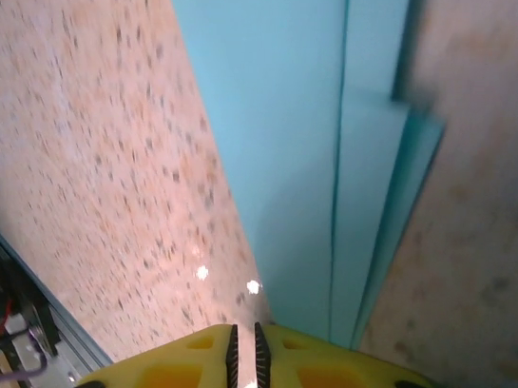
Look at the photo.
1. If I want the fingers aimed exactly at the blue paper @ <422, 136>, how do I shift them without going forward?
Right 2.3 cm and up 5.8 cm
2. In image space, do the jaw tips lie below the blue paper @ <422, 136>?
Yes
